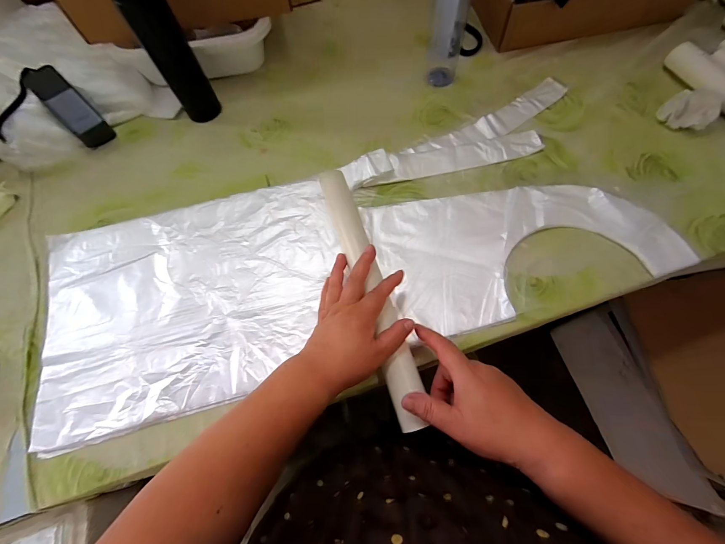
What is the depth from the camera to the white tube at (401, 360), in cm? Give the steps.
Edges: (331, 170), (419, 429)
Physical span across the view ≈ 36.1 cm
Span in pixels = √((419 - 331)² + (429 - 170)²) = 274 px
Focal length ≈ 310 px
Depth = focal length · physical span / span in pixels = 310 · 36.1 / 274 = 40.8 cm
